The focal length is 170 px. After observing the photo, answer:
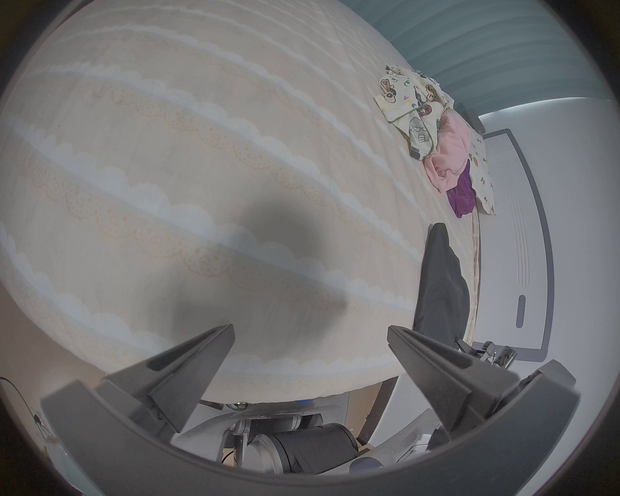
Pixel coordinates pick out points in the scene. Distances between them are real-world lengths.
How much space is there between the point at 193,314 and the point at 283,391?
9.5 centimetres

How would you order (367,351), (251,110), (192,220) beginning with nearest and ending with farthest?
(192,220) → (251,110) → (367,351)

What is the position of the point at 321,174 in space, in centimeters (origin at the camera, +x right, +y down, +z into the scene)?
(1.1, -6.4, 13.8)

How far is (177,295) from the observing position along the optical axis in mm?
77

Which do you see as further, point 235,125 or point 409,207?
point 409,207

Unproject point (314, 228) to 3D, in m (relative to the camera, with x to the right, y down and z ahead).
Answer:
(0.004, -0.016, 0.131)

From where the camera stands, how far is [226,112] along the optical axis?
0.310ft

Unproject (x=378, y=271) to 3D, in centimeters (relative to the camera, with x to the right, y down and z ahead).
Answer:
(7.5, 2.5, 17.2)

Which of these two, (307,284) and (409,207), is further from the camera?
(409,207)

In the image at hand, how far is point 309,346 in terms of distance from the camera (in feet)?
0.399

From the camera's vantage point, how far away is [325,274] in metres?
0.133

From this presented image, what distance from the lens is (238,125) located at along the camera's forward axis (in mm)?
100

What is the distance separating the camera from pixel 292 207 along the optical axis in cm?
12.1

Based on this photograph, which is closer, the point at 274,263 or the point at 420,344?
the point at 420,344

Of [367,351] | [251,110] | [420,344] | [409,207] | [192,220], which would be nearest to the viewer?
[420,344]

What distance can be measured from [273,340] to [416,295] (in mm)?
223

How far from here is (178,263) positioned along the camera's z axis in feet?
0.258

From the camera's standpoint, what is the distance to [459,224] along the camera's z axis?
0.449m

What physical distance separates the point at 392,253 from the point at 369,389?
3.500 ft

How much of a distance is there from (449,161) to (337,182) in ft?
0.960

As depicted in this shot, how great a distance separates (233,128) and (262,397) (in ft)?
0.665

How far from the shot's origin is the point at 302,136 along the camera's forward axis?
0.130m

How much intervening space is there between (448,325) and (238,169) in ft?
1.446
